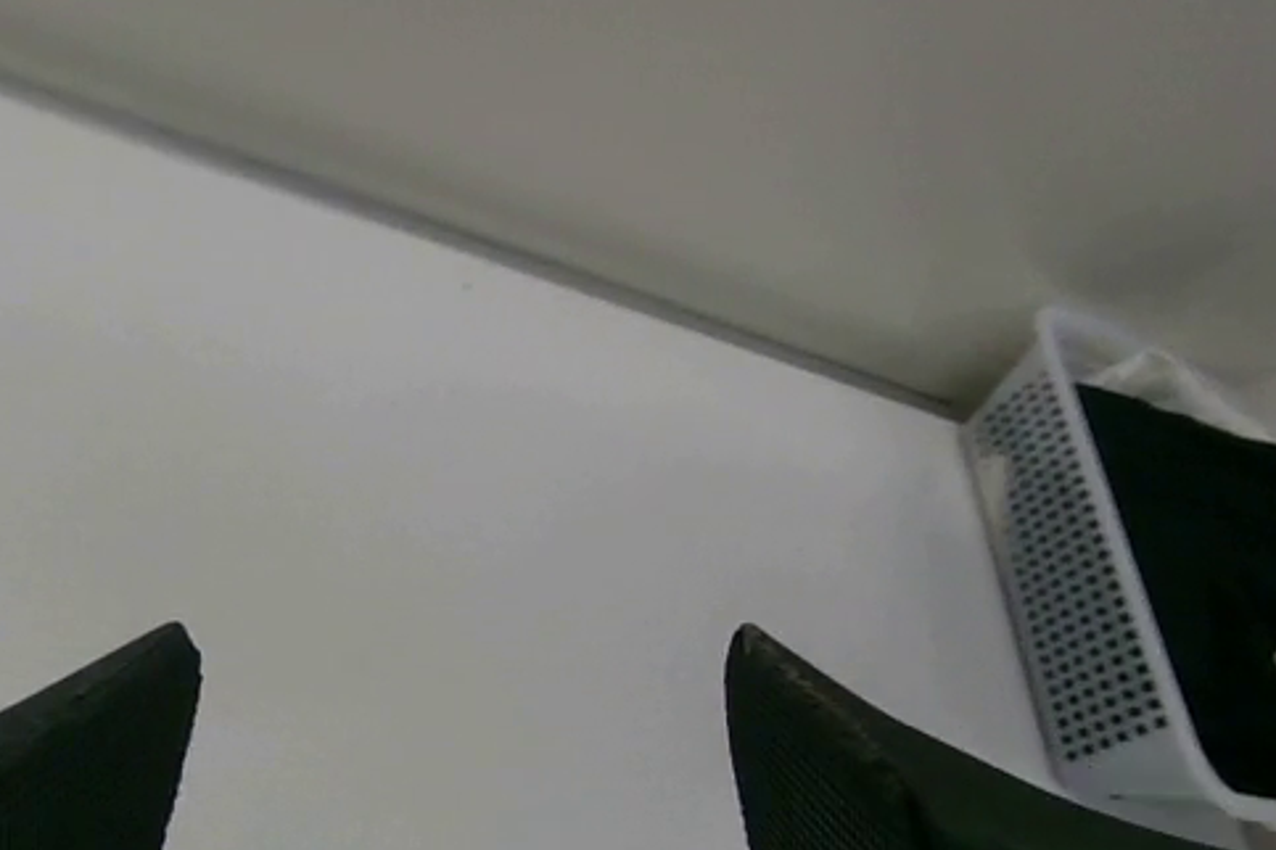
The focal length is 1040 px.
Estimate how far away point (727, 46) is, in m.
0.50
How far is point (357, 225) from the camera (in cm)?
56.1
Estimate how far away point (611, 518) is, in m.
0.56
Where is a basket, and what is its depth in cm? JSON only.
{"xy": [1121, 740], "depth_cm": 59.2}
